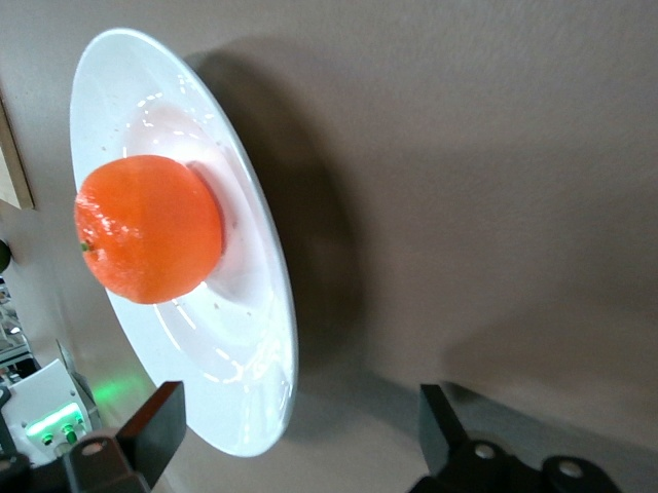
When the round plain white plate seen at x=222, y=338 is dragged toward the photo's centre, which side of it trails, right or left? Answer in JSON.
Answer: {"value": "left"}
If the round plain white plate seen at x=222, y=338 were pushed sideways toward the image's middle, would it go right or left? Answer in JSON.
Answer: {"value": "right"}
